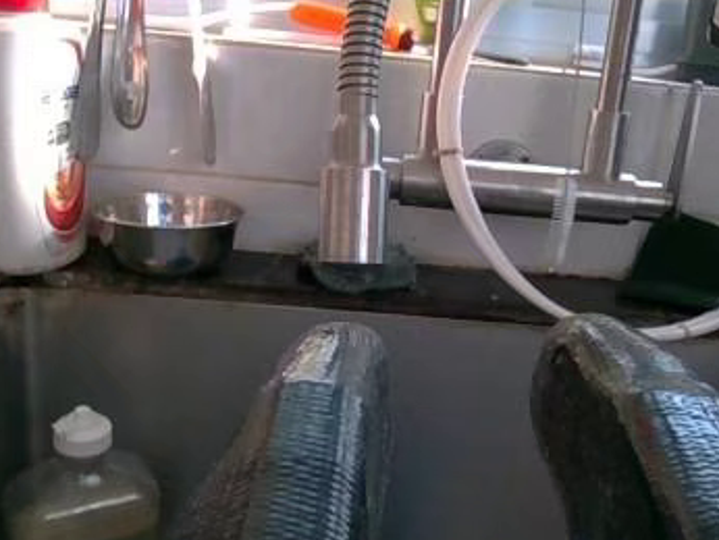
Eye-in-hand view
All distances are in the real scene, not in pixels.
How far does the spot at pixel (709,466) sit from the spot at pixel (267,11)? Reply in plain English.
The 3D distance between the spot at pixel (267,11) and the spot at pixel (709,466) comes to 0.52 m.
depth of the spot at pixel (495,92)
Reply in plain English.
The spot at pixel (495,92) appears at a camera distance of 0.50 m.
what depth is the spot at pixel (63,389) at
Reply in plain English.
Along the camera's viewing axis, the spot at pixel (63,389) is 0.47 m out.
